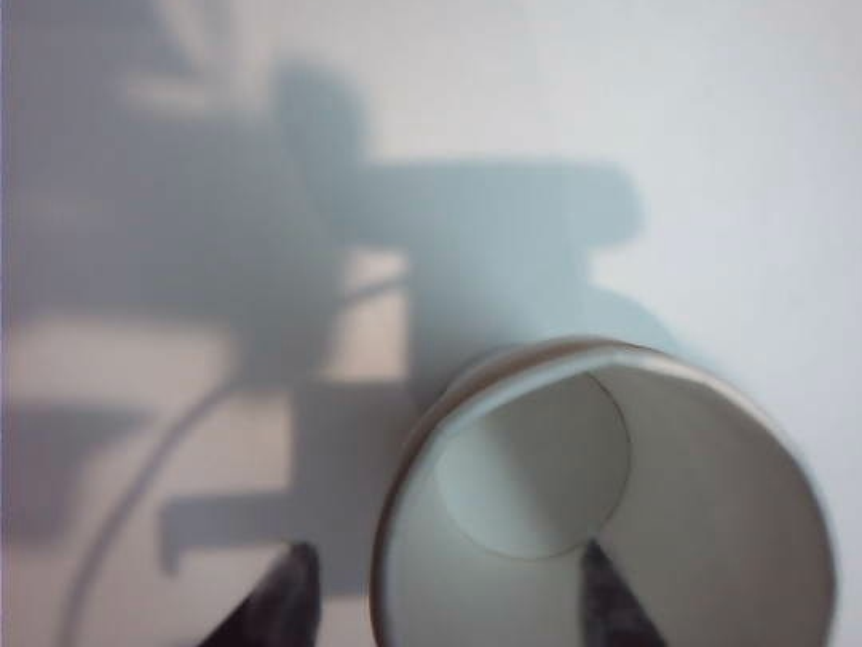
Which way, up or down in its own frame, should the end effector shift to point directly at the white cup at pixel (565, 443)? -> down
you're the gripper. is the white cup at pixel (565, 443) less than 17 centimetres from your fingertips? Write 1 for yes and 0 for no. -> 1
